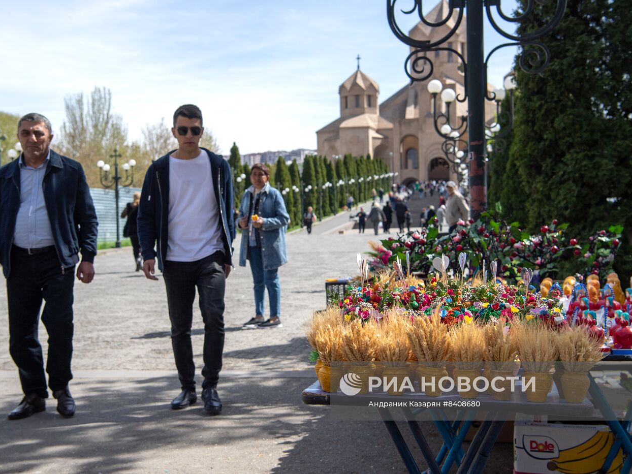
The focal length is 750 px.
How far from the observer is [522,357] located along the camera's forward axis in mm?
2618

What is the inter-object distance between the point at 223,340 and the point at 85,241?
1.15 m

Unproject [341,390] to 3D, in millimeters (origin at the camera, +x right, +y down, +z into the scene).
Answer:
(94, 565, 2751)

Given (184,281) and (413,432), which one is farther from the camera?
(184,281)

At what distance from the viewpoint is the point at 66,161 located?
5.00 meters

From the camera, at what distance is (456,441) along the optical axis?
2854mm

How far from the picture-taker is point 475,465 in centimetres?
275

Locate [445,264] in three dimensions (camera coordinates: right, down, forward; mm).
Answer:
(596, 127, 3446)

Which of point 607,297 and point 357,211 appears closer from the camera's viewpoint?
point 607,297

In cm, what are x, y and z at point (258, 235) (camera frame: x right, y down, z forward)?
(-62, -2, 811)

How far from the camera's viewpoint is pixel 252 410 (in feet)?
15.9

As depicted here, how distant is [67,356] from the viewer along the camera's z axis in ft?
16.0

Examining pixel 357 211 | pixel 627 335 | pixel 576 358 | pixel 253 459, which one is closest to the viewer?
pixel 576 358

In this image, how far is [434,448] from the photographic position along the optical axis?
3.91m

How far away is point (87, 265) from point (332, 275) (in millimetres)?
10016

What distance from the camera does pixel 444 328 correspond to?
2736 mm

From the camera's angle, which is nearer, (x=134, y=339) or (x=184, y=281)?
(x=184, y=281)

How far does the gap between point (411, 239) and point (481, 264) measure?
62 cm

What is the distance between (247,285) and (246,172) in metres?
36.2

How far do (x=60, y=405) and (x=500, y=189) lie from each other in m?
13.6

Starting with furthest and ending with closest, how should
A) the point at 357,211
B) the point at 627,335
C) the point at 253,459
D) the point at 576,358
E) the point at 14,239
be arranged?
the point at 357,211 > the point at 14,239 > the point at 253,459 > the point at 627,335 > the point at 576,358

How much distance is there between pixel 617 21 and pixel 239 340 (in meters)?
4.91

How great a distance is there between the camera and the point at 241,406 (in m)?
4.95
